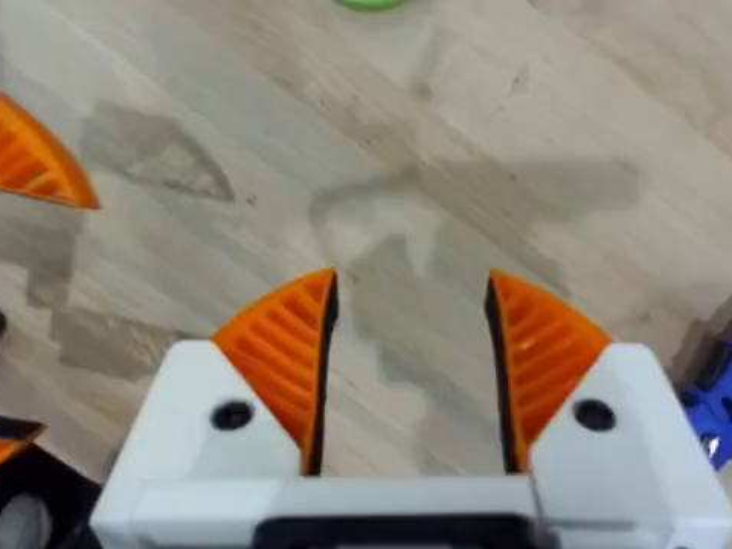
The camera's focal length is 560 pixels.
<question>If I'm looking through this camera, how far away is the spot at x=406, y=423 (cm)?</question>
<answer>about 40.4 cm</answer>
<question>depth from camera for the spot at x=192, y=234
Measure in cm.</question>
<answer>about 39.1 cm</answer>
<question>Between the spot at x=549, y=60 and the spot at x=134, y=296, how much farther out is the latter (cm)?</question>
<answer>about 5.3 cm</answer>
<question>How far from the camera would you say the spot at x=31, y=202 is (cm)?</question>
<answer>about 39.6 cm</answer>
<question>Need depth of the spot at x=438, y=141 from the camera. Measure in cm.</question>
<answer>about 36.6 cm</answer>
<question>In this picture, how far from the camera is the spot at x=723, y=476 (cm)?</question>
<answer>about 39.2 cm</answer>
